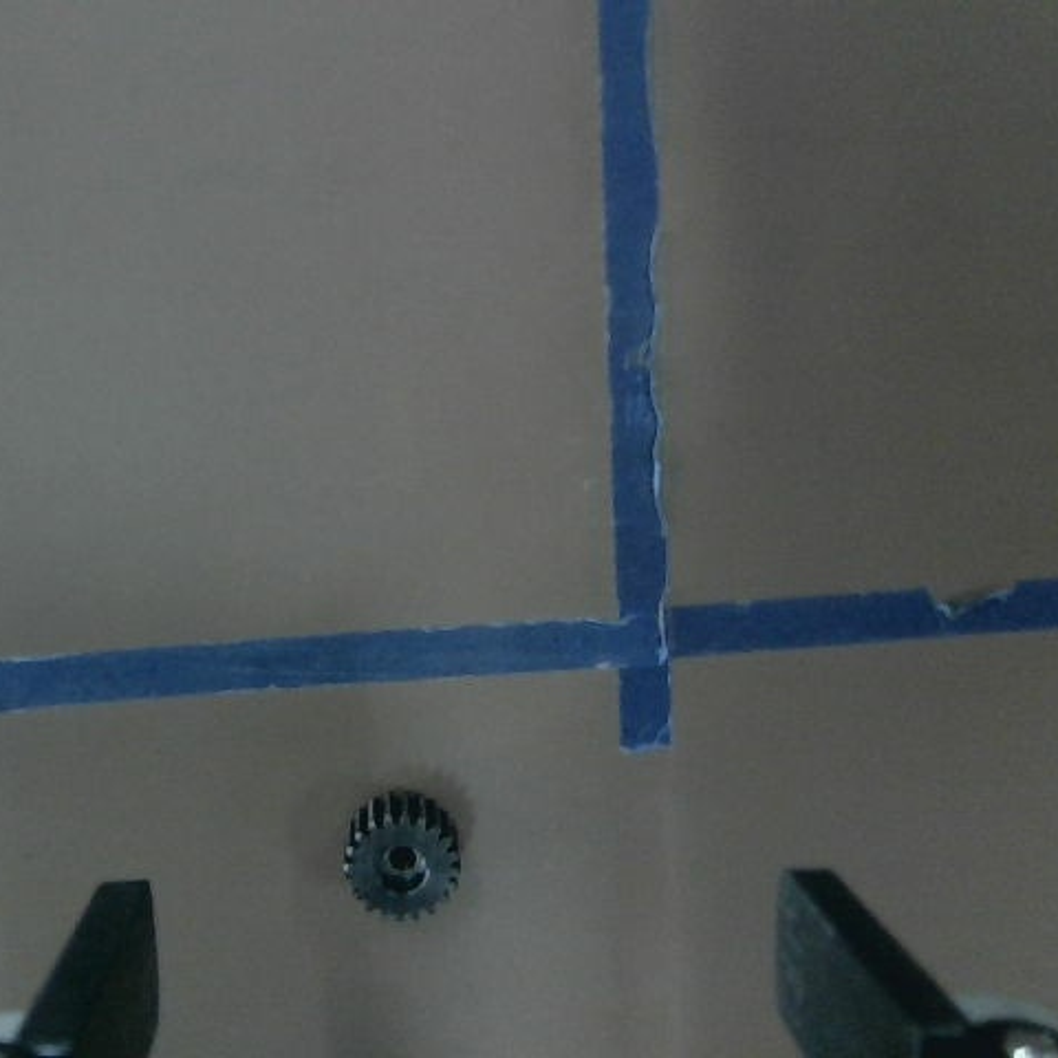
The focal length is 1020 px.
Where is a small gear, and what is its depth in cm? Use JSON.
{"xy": [404, 847], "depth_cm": 19.5}
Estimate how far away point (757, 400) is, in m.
0.188
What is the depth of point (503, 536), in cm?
19.1
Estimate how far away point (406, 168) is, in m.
0.181
